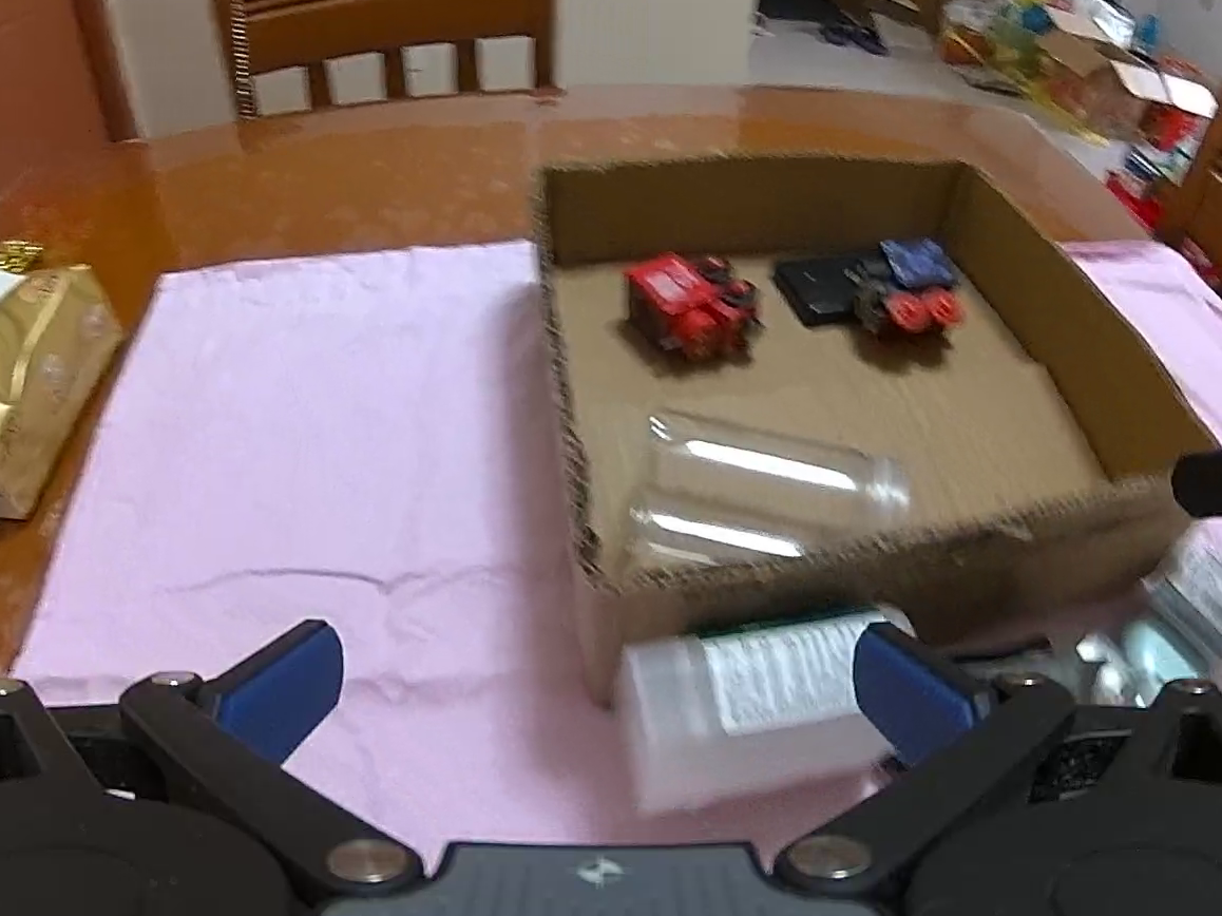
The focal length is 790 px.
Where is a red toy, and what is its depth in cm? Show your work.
Location: (692, 306)
Edges: (627, 310), (756, 303)
Size in the image = sqrt((756 - 627)^2 + (310 - 303)^2) = 129 px
Real size ≈ 5.9 cm
Depth = focal length * real size / size in the image = 790 * 5.9 / 129 = 36.1 cm
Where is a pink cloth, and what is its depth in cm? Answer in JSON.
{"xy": [329, 435], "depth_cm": 34.0}
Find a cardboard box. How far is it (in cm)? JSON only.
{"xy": [1038, 431], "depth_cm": 32.6}
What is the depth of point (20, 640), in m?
0.259
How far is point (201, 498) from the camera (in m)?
0.313
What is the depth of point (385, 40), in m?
0.758
